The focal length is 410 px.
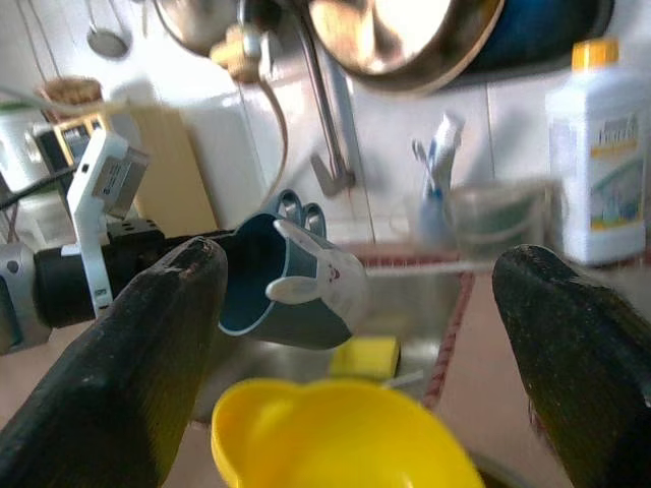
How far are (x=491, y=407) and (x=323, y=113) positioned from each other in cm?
44.5

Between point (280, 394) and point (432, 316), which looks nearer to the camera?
point (280, 394)

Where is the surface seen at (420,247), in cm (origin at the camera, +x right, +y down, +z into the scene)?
(13.2, 1.3, 57.2)

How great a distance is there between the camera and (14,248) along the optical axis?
0.229 meters

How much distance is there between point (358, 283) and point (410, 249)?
1.013ft

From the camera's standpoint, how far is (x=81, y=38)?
0.802 metres

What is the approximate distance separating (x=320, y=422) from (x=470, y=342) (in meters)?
0.212

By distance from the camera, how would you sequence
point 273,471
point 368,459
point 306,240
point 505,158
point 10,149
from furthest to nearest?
1. point 10,149
2. point 505,158
3. point 306,240
4. point 368,459
5. point 273,471

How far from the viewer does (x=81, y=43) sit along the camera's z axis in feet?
2.644

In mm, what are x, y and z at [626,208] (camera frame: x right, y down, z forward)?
(312, -30, 425)

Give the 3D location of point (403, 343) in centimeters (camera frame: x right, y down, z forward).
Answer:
(11.3, 15.4, 60.0)

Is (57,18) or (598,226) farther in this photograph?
(57,18)

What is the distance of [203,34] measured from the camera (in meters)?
0.543

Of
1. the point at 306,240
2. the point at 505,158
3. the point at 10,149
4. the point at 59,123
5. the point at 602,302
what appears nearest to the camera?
the point at 602,302

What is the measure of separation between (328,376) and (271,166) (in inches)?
14.12

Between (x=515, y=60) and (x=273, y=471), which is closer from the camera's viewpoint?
(x=273, y=471)

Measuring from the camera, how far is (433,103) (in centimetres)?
55.2

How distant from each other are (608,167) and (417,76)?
0.757ft

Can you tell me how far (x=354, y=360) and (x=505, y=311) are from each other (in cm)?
53.5

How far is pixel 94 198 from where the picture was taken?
22.6cm

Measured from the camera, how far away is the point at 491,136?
21.05 inches

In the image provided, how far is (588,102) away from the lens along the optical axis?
394 millimetres

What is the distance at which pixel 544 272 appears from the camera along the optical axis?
0.080m
